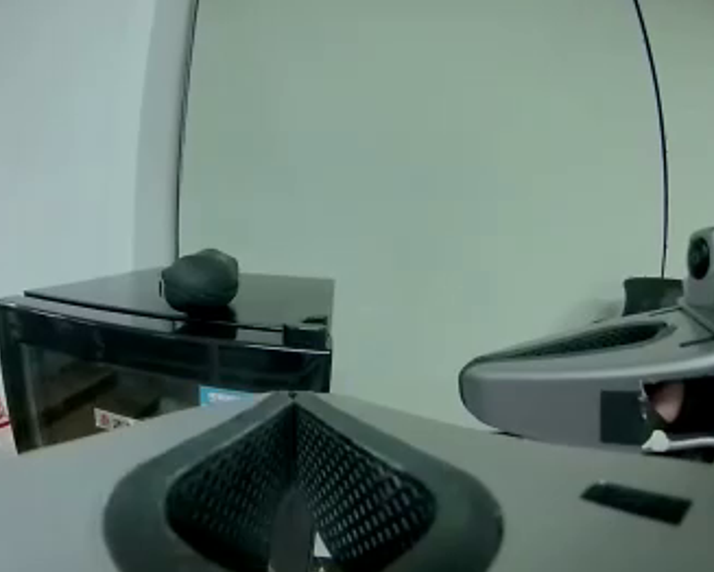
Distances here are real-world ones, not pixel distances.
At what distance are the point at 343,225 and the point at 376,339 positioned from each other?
0.380m

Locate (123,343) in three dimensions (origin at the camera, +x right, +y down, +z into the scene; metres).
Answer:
(-0.211, 0.061, 0.257)

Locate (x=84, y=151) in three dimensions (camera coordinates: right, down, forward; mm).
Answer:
(-794, -379, 705)

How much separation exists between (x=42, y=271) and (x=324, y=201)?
3.168 ft

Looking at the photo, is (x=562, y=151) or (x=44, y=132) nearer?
(x=44, y=132)

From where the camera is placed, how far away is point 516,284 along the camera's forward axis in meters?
1.073

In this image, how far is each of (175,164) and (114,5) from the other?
57.7cm

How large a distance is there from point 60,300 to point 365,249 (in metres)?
0.836

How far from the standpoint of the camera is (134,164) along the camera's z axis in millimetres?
720

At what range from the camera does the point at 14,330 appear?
249 mm

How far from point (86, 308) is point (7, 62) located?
1.307 m

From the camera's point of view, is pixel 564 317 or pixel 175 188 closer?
pixel 175 188

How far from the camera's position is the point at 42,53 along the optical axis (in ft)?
2.027

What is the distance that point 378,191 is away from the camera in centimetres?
99.4

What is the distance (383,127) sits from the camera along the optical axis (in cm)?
95.6

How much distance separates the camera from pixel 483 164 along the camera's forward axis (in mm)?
994

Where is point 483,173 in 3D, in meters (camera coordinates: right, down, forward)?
(0.410, -0.343, 0.999)

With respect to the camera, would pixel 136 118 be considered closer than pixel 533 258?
Yes

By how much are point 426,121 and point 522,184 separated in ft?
1.222

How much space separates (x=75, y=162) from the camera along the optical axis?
0.710 m

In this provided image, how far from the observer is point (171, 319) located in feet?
0.939
